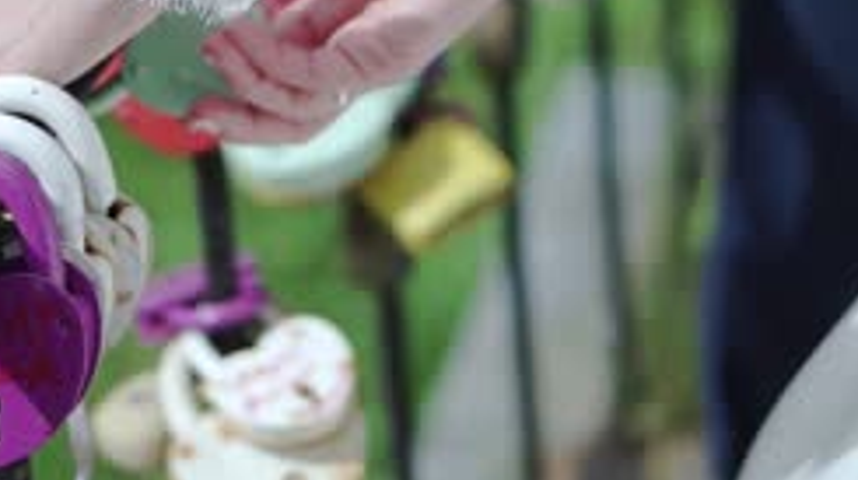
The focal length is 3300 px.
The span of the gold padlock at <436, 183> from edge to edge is 2.0 inches.
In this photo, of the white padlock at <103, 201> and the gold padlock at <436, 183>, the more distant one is the gold padlock.
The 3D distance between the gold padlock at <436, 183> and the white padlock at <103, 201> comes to 13.1 inches.
